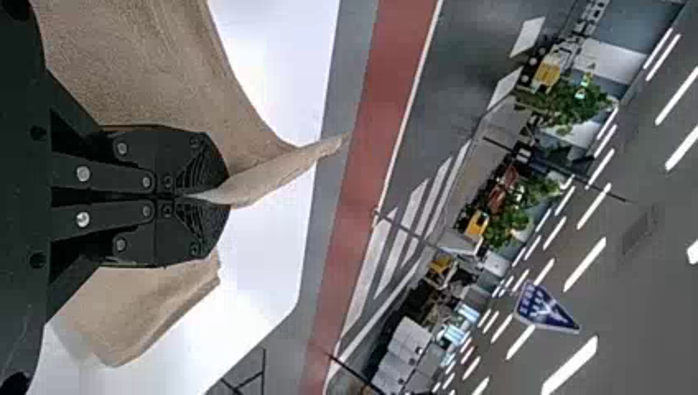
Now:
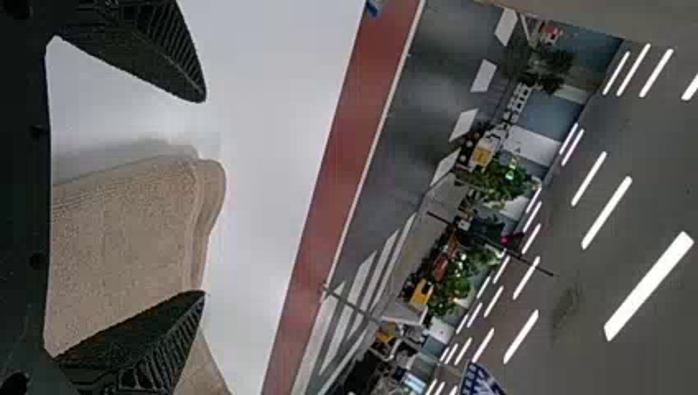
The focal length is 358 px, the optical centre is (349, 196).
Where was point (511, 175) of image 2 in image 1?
[582, 93]
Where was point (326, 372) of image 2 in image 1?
[381, 297]
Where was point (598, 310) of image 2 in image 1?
[679, 236]
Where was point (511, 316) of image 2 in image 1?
[574, 246]
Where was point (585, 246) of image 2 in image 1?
[669, 167]
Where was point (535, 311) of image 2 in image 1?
[603, 239]
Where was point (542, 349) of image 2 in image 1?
[608, 277]
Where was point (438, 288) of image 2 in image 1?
[494, 220]
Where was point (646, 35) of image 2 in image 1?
out of view
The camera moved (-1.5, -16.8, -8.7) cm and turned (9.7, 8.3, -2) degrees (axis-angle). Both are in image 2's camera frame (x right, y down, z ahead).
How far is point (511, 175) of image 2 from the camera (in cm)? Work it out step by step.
In image 1: (582, 93)
Lens distortion: small
With the camera's turn undone = (582, 93) rotated by (-9.7, -8.3, 2) degrees = (511, 168)
Shift in y = 168 − 175 = -7 px, too small to triangulate
Depth by eye ≈ 867.8 cm
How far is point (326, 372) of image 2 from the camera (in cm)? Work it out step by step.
In image 1: (381, 297)
Lens distortion: small
With the camera's turn undone = (381, 297) rotated by (-9.7, -8.3, 2) degrees = (324, 366)
Shift in y = 366 − 372 = -6 px, too small to triangulate
Depth by eye ≈ 618.2 cm
